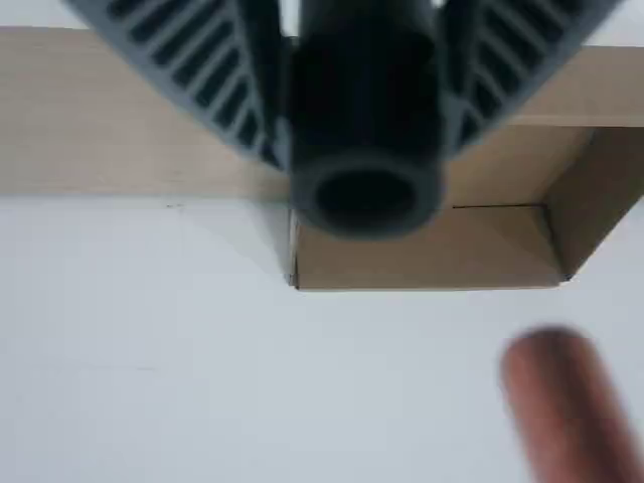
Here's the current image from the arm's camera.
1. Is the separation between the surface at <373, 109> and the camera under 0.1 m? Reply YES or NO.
YES
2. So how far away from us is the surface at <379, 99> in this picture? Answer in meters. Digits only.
0.082
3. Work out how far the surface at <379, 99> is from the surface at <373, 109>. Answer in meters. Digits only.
0.002
